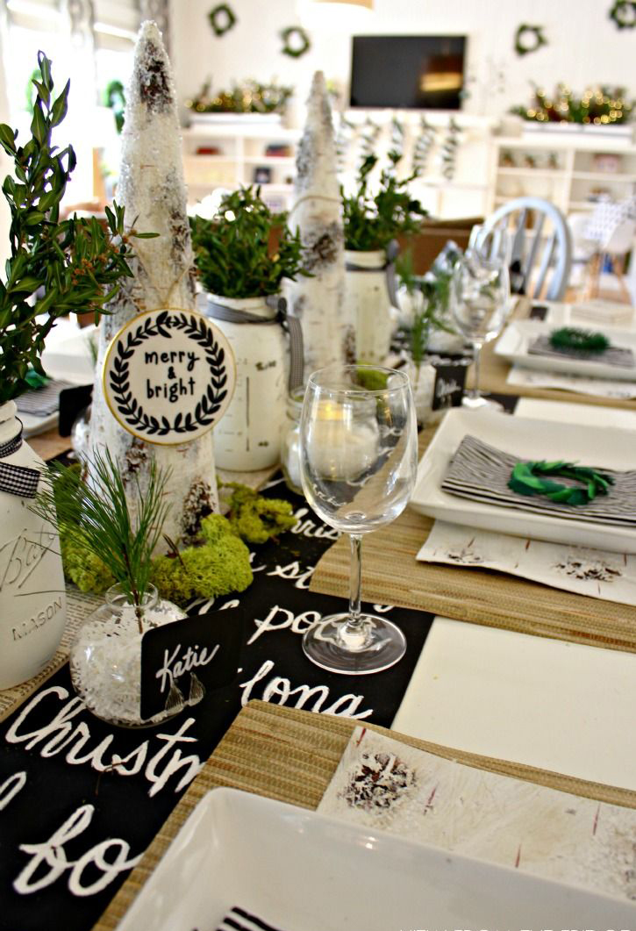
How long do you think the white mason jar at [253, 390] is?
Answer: It's 16.0 cm long.
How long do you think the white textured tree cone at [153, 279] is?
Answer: It's 38.4 cm long.
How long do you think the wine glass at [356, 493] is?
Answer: It's 20.5 cm long.
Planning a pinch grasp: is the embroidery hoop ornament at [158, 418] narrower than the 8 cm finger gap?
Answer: No.
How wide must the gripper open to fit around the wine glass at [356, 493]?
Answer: Maybe 6.9 cm.
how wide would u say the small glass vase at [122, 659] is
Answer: About 8.6 cm across.
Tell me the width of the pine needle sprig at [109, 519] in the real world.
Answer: The pine needle sprig at [109, 519]: about 9.1 cm.
